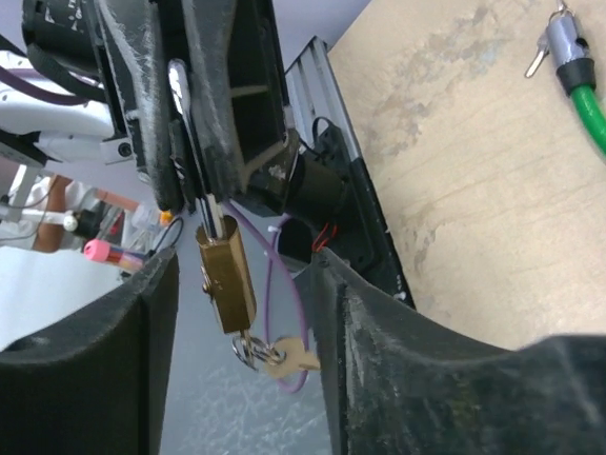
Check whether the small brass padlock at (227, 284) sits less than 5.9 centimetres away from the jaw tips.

Yes.

